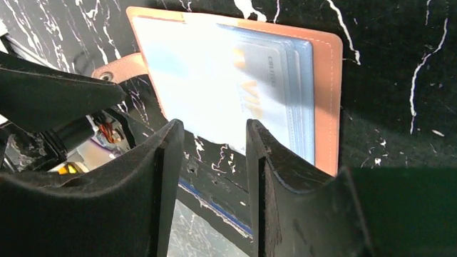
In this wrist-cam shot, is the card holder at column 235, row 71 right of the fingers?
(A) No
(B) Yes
B
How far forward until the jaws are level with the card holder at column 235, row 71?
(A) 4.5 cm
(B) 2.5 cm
A
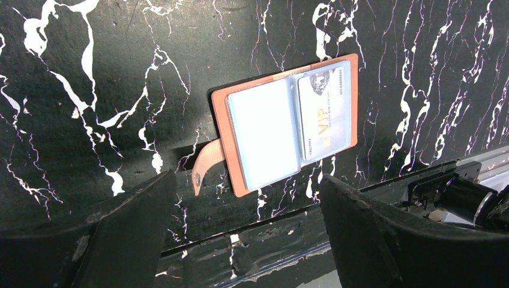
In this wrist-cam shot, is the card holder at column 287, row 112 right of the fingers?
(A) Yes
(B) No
A
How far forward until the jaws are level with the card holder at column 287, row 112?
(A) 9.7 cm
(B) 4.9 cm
A
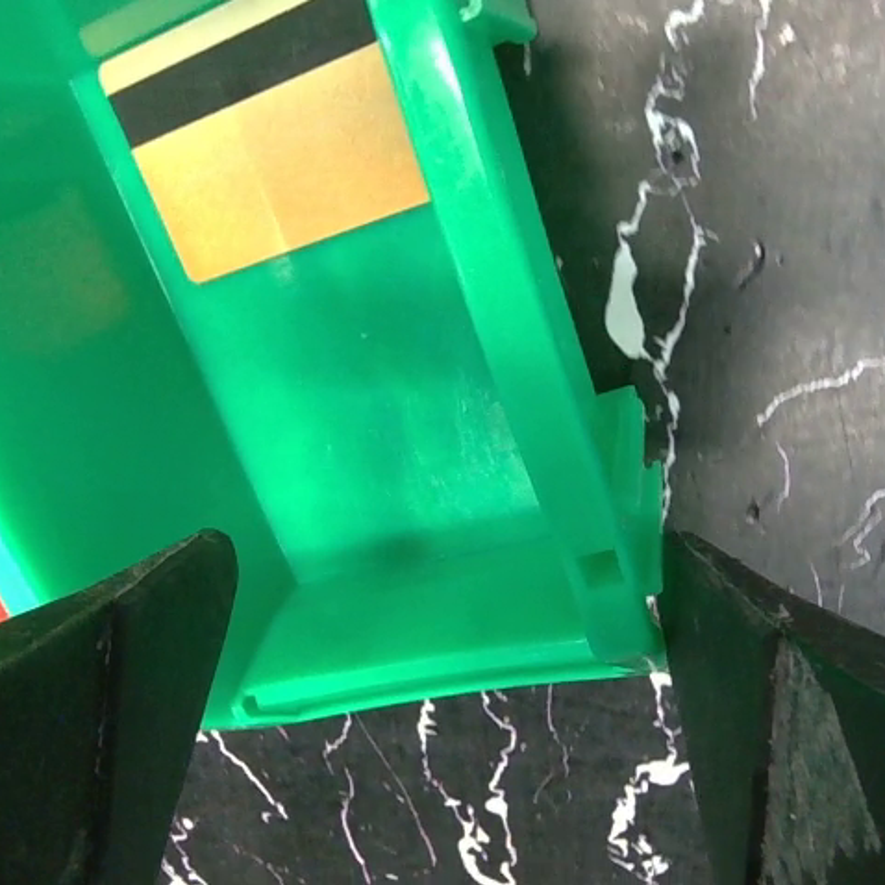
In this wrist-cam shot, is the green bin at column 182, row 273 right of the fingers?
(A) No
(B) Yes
A
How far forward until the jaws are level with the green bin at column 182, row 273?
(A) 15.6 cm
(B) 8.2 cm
B
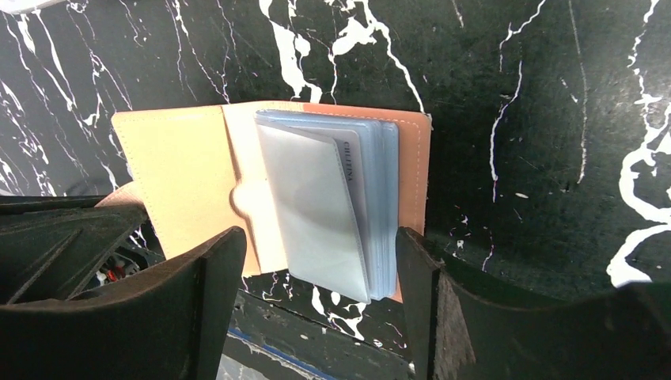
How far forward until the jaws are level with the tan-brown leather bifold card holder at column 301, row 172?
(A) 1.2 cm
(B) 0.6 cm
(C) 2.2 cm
C
